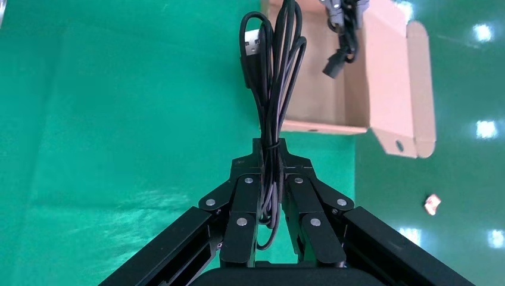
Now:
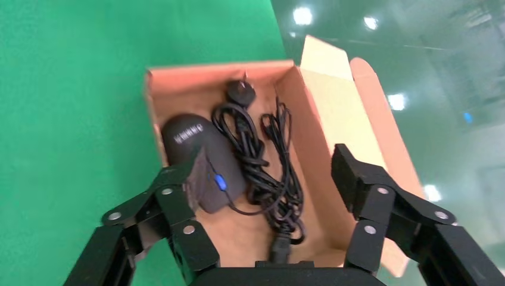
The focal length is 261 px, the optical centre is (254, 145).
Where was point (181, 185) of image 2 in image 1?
on the gripper
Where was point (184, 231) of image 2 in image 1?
on the gripper
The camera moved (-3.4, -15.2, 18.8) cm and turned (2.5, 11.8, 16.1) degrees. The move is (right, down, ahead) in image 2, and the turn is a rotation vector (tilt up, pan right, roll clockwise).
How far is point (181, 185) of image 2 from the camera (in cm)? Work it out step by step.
Same point in image 1: it moves with the camera, so can't triangulate
Depth ≈ 11.3 cm
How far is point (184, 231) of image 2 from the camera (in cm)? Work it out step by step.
Same point in image 1: it moves with the camera, so can't triangulate
Depth ≈ 8.7 cm
